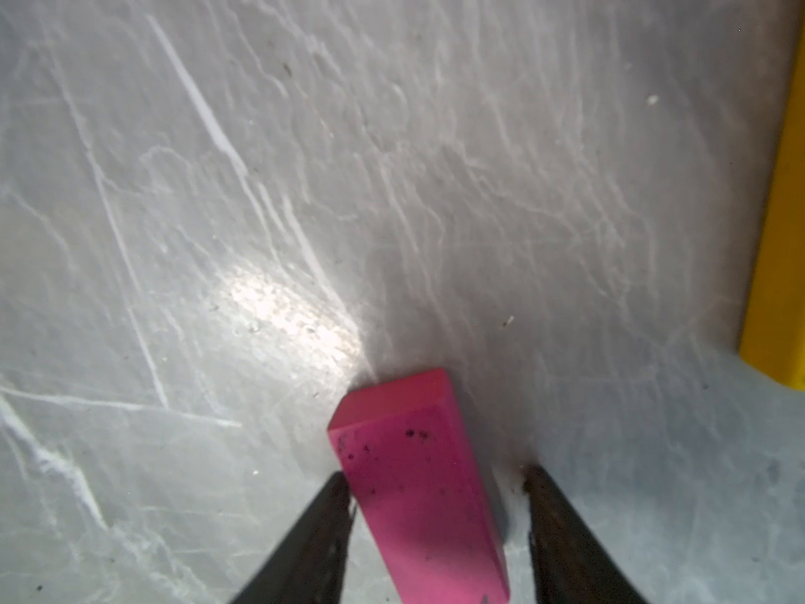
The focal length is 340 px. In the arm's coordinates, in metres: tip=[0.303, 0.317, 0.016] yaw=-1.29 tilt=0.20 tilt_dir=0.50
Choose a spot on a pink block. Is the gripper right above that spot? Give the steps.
Pink block: at (427, 524)
Going straight down, the gripper lands at: (442, 489)
Error right in the picture ≈ -0.004 m
Error up in the picture ≈ 0.002 m
Picture right, in the arm's axes = (cos(yaw), sin(yaw)) = (cos(-1.29), sin(-1.29)) = (0.277, -0.961)
Picture up, in the arm's axes = (-sin(yaw), cos(yaw)) = (0.961, 0.277)
Move = error right × picture right + error up × picture up = -0.004 × (0.277, -0.961) + 0.002 × (0.961, 0.277) = (0.001, 0.004) m
Goal = tip + move = (0.303, 0.317) + (0.001, 0.004) = (0.304, 0.321) m
Distance to move = √(0.001² + 0.004²) = 0.004 m
Lined up (within 0.02 m)? 0.004 < 0.02, so yes
